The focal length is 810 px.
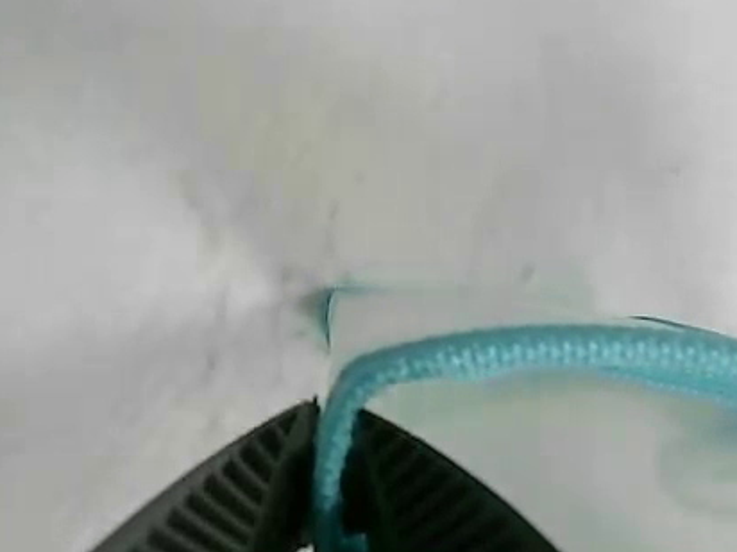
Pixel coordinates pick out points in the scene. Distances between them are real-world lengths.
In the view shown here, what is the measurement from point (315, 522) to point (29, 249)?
0.20m

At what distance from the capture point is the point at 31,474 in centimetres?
28.1

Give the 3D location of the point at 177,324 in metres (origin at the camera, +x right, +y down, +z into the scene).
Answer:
(-0.069, 0.017, 0.292)

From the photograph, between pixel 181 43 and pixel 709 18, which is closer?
pixel 181 43

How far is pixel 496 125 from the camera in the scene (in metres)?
0.32

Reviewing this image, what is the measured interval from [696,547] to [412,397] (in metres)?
0.11

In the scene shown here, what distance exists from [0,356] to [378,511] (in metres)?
0.21

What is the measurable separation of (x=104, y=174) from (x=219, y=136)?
0.141 ft

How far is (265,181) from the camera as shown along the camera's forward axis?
11.82 inches

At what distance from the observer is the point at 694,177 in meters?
0.33

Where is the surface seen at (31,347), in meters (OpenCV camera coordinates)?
(-0.117, 0.025, 0.283)

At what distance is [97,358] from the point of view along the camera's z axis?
28.6 cm

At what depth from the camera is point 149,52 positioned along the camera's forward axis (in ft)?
0.97

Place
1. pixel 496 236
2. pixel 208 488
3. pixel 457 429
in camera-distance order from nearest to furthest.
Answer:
pixel 208 488
pixel 457 429
pixel 496 236

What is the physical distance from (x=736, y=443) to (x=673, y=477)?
1.82 inches

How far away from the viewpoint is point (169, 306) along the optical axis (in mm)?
292

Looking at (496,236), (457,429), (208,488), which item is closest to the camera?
(208,488)

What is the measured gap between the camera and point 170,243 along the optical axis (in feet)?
0.96

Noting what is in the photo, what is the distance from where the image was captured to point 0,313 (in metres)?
0.28

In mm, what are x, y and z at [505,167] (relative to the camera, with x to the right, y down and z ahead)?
(54, -43, 316)

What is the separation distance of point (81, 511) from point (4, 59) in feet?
0.53

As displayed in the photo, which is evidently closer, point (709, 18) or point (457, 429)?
point (457, 429)
